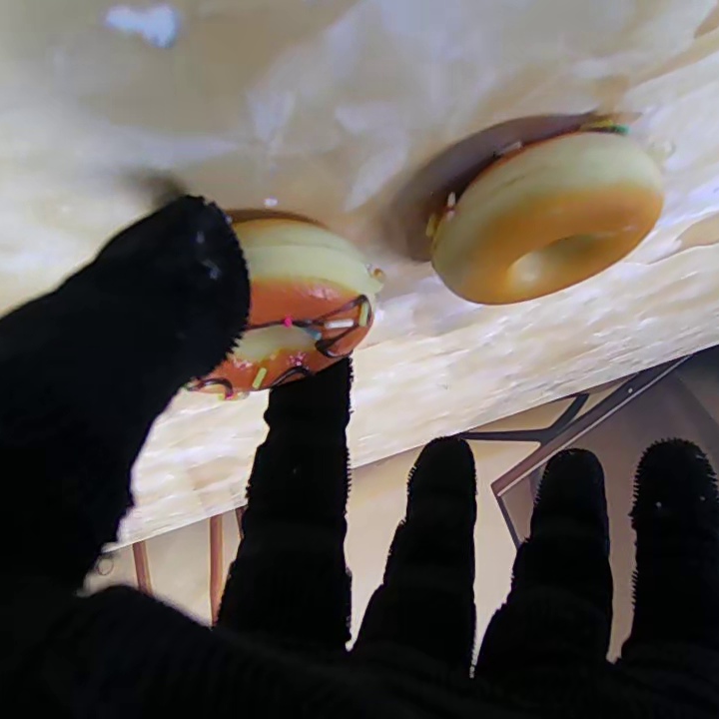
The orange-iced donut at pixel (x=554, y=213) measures 4.9 centimeters across.
